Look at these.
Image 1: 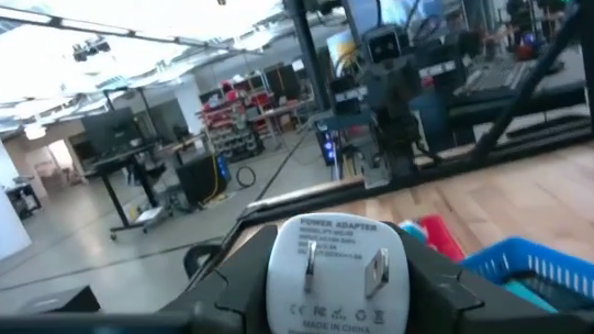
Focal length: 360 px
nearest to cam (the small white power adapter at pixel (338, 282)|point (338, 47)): The small white power adapter at pixel (338, 282).
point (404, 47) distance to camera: 53.2 cm.
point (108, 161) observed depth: 356.1 cm.
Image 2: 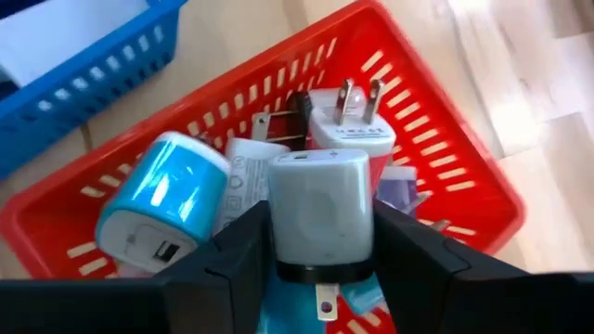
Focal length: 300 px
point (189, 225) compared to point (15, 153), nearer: Point (189, 225).
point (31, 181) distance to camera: 14.1 cm.
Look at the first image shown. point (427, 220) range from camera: 43.2 cm.
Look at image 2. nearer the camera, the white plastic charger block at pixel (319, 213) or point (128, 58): The white plastic charger block at pixel (319, 213).
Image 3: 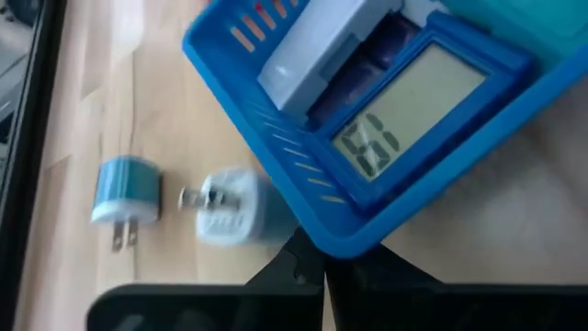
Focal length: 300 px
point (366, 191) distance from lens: 11.2 cm.
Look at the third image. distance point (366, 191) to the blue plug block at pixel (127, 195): 13.1 cm.
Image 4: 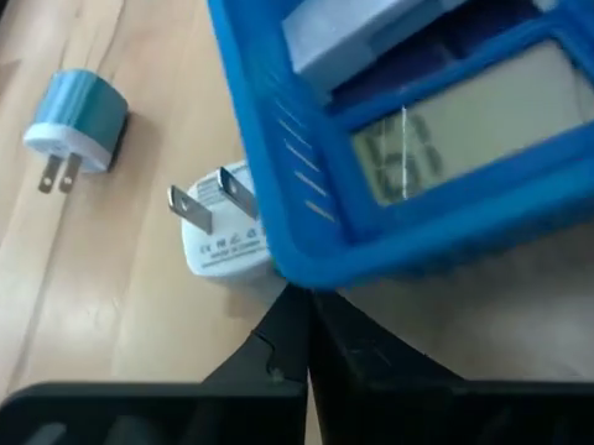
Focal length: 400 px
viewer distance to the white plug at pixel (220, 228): 11.5 cm.
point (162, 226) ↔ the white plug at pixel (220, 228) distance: 4.7 cm.
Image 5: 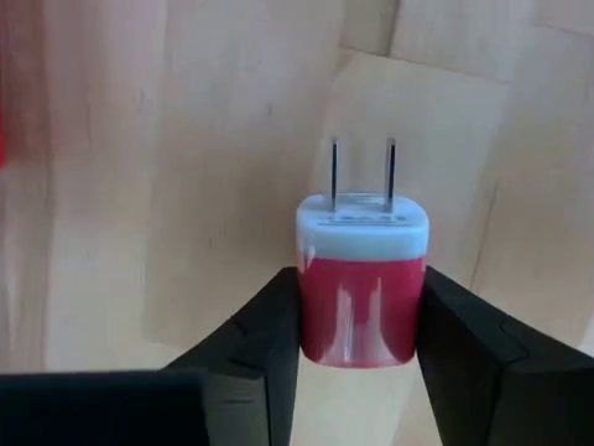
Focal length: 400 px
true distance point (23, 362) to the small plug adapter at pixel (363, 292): 12.6 cm.
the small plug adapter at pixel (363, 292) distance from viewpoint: 8.8 cm.
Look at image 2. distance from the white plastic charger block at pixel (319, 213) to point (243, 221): 2.2 cm.
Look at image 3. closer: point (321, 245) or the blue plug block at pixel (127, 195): Point (321, 245).
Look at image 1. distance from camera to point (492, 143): 67.1 cm.
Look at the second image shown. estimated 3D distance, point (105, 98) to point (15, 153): 4.2 cm.
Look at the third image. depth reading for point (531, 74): 9.8 cm.
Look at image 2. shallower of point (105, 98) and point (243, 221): Point (243, 221).
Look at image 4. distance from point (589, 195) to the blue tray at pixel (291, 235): 5.5 cm.
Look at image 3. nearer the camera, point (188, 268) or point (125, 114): Point (188, 268).
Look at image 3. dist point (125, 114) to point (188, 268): 14.2 cm.
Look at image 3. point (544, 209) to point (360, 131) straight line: 6.8 cm.
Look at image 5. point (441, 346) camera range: 8.0 cm.
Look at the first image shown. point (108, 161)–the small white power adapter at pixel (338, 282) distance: 397.5 cm.
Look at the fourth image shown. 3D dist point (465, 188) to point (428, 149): 1.8 cm.
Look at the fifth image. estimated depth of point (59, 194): 12.4 cm.
